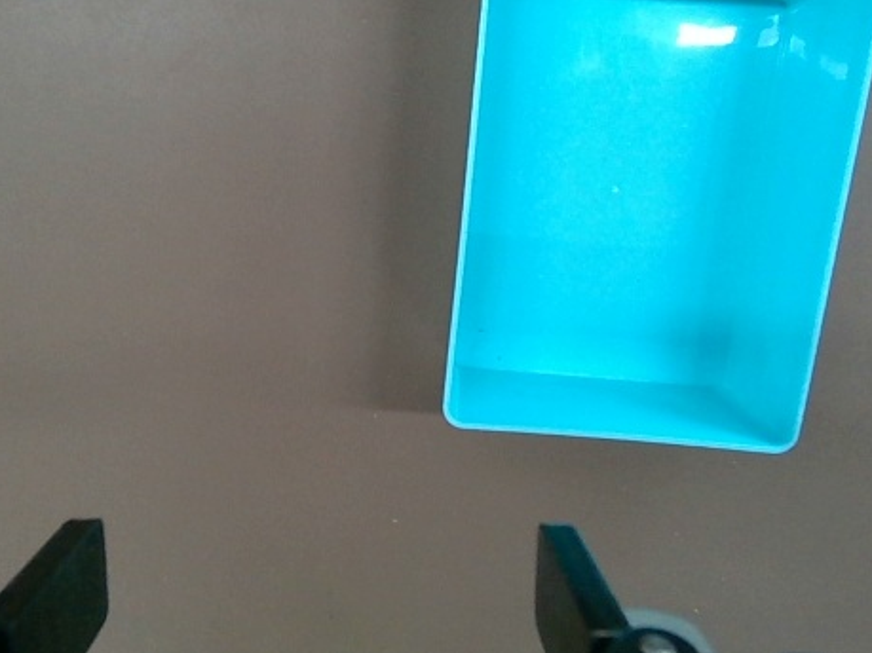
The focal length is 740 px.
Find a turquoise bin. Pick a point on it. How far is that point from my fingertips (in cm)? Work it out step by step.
Where the fingertips would meet: at (328, 541), depth ≈ 16.4 cm
Turquoise bin: at (669, 86), depth ≈ 54.8 cm
Forward = object depth − fingertip depth = 54.8 − 16.4 = 38.4 cm
Right of the fingertips ≈ 23.0 cm
Down from the fingertips ≈ -20.1 cm
Straight-line distance = √(forward² + right² + down²) = √(38.4² + 23.0² + (-20.1)²) = 49.1 cm
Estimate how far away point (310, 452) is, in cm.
61.8
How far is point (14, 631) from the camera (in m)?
0.113
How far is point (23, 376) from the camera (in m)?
0.615
